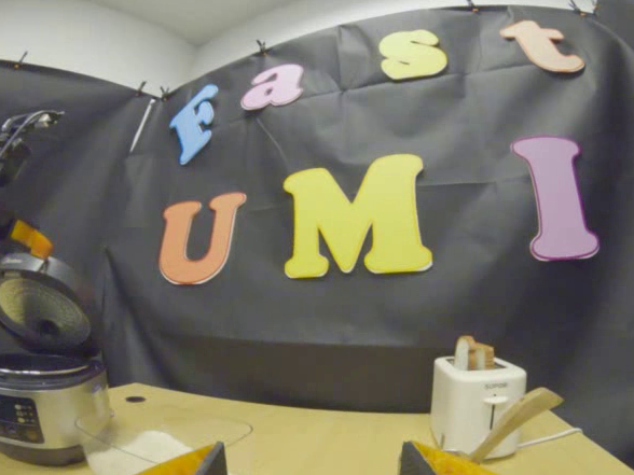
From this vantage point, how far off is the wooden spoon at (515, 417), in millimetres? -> 226 millimetres, roughly.
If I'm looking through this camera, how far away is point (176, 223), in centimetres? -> Looks like 108.8 centimetres.
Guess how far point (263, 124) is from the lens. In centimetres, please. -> Maybe 108.8 centimetres.
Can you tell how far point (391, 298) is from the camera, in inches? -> Maybe 29.0 inches.
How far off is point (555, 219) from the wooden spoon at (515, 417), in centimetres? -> About 56.1 centimetres, straight-line.
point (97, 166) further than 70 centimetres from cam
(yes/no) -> Yes.
